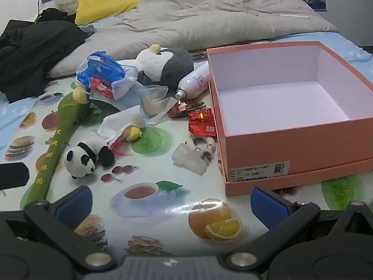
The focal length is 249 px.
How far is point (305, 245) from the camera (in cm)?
5.6
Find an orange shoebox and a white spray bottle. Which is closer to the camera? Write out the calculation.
Orange shoebox: pixel (305, 146), depth: about 31.3 cm
White spray bottle: pixel (194, 84), depth: about 60.9 cm
Depths: 31.3 < 60.9
Closer to the camera: orange shoebox
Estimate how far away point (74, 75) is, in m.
0.899
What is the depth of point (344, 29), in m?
1.713
